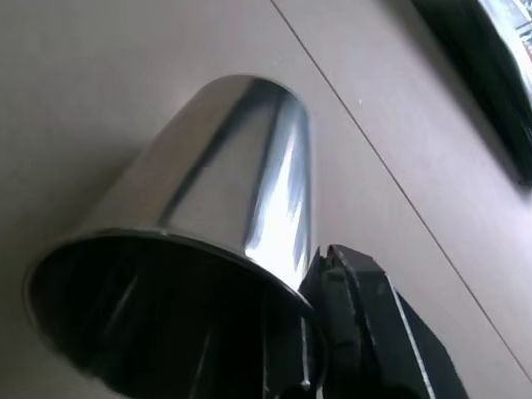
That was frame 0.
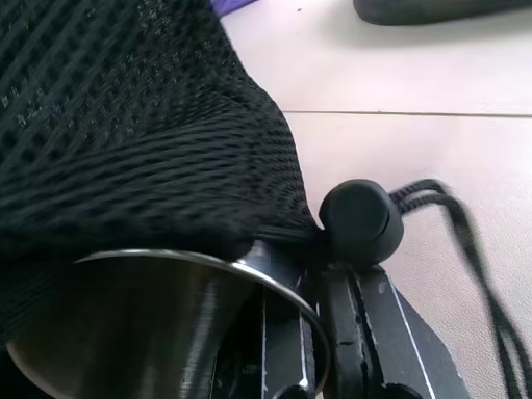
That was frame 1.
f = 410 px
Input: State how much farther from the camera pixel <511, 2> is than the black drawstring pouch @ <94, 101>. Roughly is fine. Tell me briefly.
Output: Something like 15 cm.
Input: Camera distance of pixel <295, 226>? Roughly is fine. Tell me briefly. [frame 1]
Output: 7 cm or so.
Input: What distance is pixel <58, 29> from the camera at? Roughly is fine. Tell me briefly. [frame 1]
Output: I'd estimate 7 cm.
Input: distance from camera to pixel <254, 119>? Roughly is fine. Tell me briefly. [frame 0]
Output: Roughly 11 cm from the viewpoint.
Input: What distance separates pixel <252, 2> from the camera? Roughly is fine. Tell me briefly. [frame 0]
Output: I'd say 21 cm.
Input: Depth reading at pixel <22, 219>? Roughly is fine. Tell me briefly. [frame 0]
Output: Around 11 cm.
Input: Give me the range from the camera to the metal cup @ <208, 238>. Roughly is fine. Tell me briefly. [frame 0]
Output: Maybe 6 cm.
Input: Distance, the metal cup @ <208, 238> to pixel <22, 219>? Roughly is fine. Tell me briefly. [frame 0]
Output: They're about 7 cm apart.
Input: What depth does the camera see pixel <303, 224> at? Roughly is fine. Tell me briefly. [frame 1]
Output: 8 cm, roughly.
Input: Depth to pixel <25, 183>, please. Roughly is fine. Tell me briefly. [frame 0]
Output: Looks like 11 cm.
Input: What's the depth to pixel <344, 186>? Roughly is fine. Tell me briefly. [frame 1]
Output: I'd estimate 8 cm.
